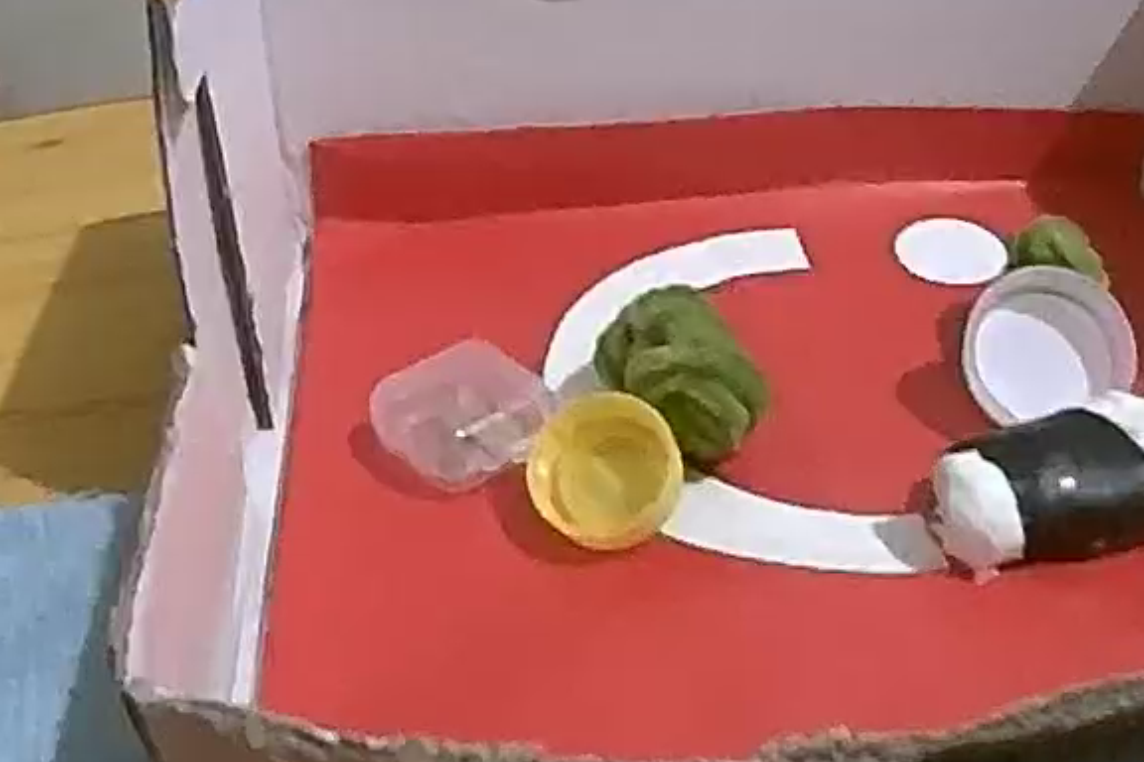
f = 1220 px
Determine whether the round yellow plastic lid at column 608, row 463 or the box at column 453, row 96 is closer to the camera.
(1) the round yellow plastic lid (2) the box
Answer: 1
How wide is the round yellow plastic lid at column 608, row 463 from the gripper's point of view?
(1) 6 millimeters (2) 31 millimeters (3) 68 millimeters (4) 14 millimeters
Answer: 2
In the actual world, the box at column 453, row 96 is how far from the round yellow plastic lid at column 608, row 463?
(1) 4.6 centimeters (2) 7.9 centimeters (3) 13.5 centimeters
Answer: 3
